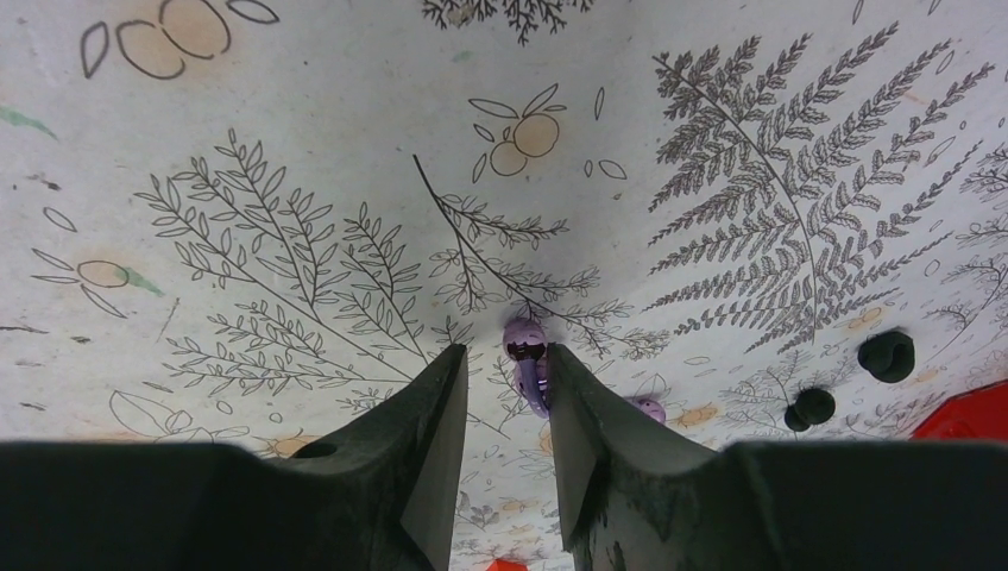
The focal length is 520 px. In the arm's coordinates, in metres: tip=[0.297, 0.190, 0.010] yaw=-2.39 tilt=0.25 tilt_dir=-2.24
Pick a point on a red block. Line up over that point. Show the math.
Red block: at (971, 416)
Spot straight below the gripper: (502, 341)
Gap right in the image ~ 0.291 m
Gap up in the image ~ -0.164 m
Image right, in the arm's axes = (cos(yaw), sin(yaw)) = (cos(-2.39), sin(-2.39)) = (-0.731, -0.683)
Image up, in the arm's axes = (-sin(yaw), cos(yaw)) = (0.683, -0.731)
Move = gap right * image right + gap up * image up = 0.291 * (-0.731, -0.683) + (-0.164) * (0.683, -0.731) = (-0.325, -0.079) m
New position = tip + move = (0.297, 0.190) + (-0.325, -0.079) = (-0.028, 0.111) m
Distance to move = sqrt((-0.325)**2 + (-0.079)**2) = 0.334 m
Lined up before moving (within 0.02 m)? 0.334 >= 0.02, so no
